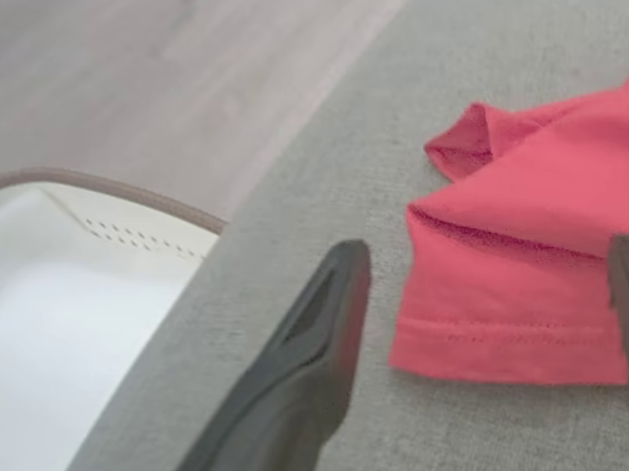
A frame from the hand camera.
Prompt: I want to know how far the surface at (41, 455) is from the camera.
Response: It's 51.6 cm away.

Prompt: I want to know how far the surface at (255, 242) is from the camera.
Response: It's 25.8 cm away.

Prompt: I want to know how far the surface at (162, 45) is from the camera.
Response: It's 95.9 cm away.

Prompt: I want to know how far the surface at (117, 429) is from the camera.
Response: It's 22.4 cm away.

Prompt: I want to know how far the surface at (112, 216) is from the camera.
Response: It's 59.9 cm away.

